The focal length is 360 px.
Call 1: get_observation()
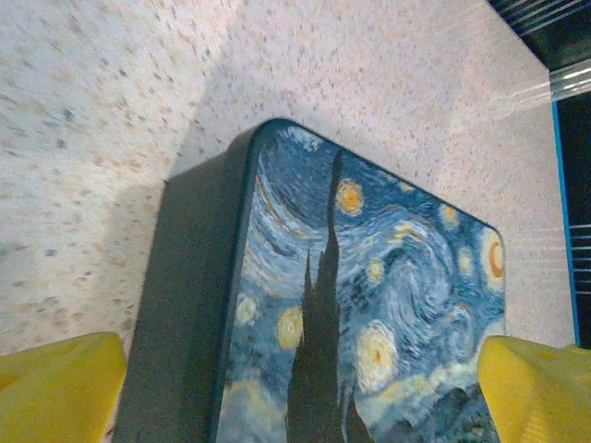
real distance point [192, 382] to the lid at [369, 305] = 6.2 centimetres
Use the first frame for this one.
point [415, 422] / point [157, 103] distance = 16.8 centimetres
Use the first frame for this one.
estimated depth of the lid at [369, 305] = 12.2 centimetres
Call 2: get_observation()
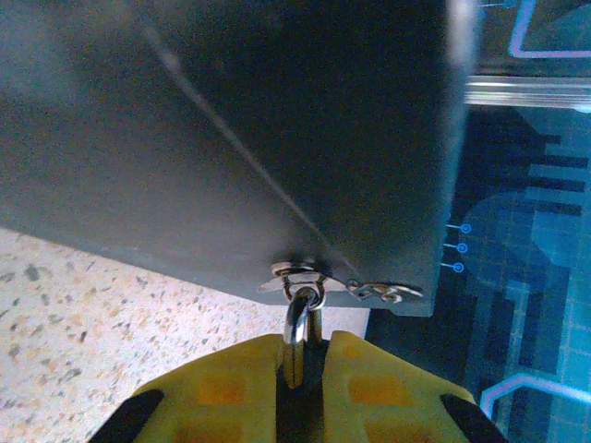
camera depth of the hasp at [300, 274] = 9.0 centimetres
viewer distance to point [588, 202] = 60.3 centimetres
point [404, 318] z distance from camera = 66.0 centimetres
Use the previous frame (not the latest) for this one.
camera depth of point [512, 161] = 44.3 centimetres
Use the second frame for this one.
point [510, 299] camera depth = 61.0 centimetres
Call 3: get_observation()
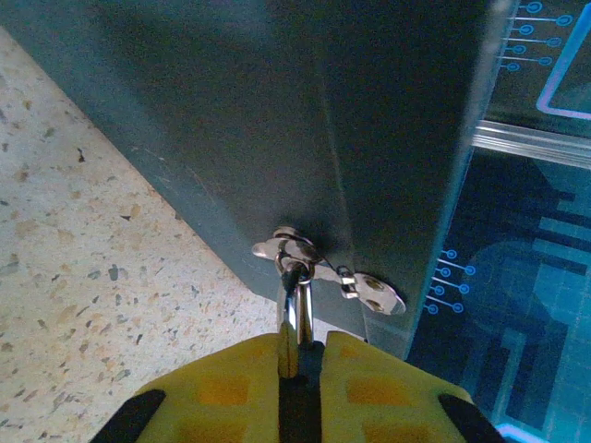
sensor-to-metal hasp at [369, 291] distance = 8.6 centimetres
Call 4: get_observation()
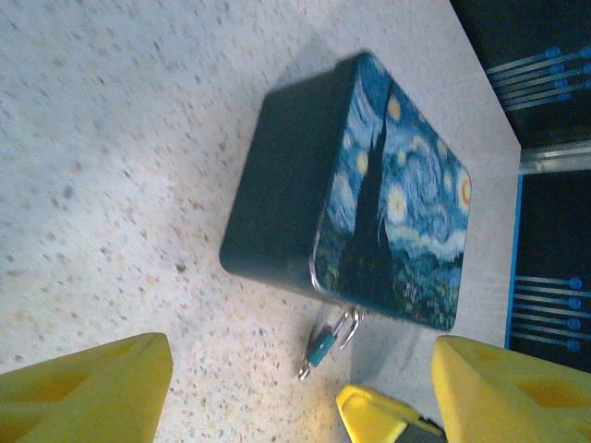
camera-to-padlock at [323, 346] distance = 24.9 centimetres
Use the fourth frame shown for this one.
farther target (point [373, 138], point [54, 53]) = point [373, 138]
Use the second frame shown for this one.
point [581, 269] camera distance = 58.5 centimetres
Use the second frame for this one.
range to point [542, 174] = 63.6 centimetres
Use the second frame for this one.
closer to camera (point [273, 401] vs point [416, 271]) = point [273, 401]
